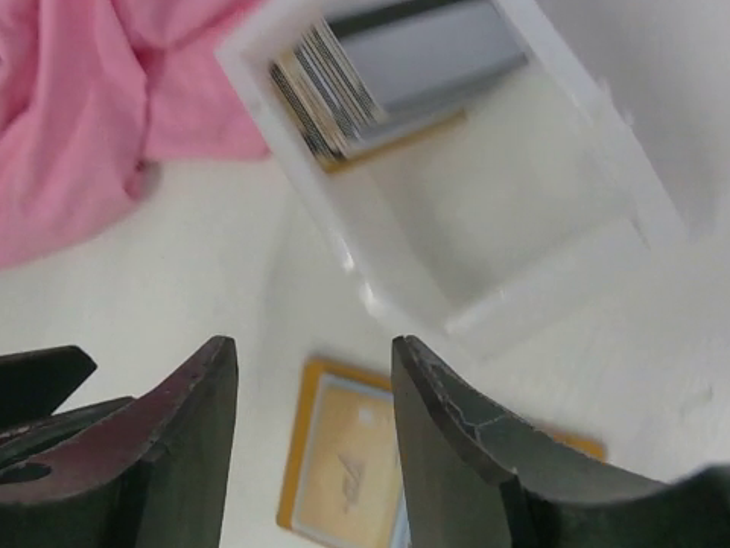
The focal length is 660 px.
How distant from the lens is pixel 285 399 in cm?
38.1

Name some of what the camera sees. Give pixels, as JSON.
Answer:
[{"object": "clear tray", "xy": [530, 256]}]

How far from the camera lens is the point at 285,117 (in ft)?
0.954

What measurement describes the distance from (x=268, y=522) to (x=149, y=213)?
204 mm

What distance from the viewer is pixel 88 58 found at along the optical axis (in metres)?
0.384

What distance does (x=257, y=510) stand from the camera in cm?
39.2

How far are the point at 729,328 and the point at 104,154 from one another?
34.1cm

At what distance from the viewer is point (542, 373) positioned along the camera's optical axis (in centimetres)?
33.0

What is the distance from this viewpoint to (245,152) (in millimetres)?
373

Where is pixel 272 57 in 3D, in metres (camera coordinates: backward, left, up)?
(-0.298, 0.042, 0.099)

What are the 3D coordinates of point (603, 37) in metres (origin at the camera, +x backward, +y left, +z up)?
(-0.312, -0.110, 0.110)

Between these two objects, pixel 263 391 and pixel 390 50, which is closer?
pixel 390 50

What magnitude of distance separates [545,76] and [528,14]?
48 mm

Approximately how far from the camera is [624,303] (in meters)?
0.315

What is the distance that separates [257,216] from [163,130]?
8.0 cm

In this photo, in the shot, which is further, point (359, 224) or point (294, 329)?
point (294, 329)

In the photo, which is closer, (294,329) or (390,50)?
(390,50)

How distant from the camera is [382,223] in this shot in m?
0.352
